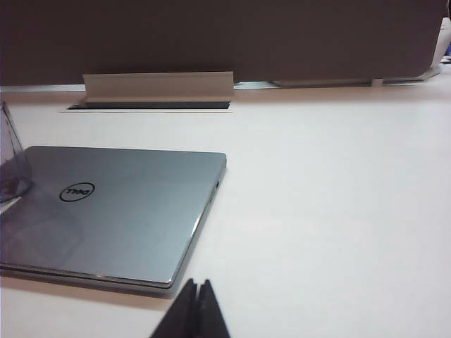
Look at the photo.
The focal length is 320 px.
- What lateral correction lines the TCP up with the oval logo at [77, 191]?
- Left by 18.1 centimeters.
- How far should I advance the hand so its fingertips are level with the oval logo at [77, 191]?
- About 25.2 centimeters.
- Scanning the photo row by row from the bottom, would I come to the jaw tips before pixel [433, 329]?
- No.
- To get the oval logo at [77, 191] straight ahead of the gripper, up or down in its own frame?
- Down.
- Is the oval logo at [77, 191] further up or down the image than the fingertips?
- Up.
